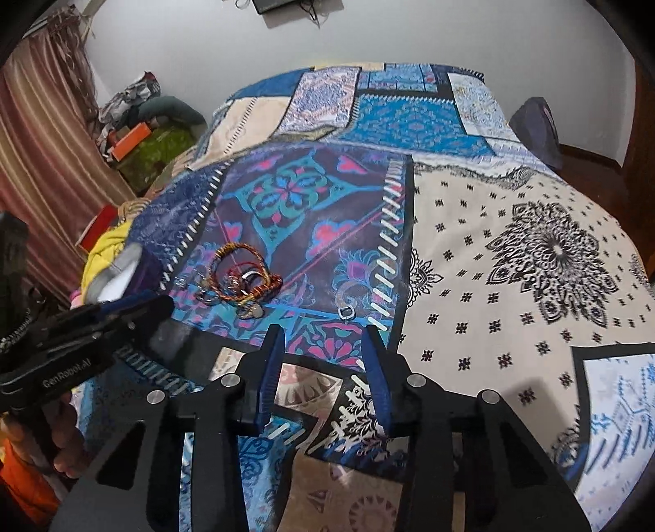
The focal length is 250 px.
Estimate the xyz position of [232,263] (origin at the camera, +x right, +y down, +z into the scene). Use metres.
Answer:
(-0.074, -0.006, 0.207)

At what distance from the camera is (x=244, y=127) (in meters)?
0.532

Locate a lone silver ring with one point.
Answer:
(347, 312)

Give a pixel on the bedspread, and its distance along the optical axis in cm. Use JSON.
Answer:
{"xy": [512, 265], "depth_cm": 10.8}

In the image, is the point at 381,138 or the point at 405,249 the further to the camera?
the point at 381,138

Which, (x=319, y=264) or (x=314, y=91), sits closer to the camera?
(x=319, y=264)

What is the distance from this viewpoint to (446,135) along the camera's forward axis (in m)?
0.356

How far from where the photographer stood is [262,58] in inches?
40.41

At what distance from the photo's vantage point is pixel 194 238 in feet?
0.792

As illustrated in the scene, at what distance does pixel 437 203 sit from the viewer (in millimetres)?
170

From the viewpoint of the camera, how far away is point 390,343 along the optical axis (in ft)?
0.466

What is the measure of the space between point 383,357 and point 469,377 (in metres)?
0.044

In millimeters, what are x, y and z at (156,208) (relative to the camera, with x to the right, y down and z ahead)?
(-237, -91, 305)

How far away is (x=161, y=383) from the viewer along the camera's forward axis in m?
0.149

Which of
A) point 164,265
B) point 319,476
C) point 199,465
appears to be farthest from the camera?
point 164,265

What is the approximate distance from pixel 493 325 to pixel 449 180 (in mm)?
132

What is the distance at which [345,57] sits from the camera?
967 millimetres

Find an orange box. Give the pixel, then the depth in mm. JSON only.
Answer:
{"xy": [131, 141], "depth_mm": 1077}

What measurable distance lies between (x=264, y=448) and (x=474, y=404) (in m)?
0.115

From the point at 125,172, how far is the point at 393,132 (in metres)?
1.799
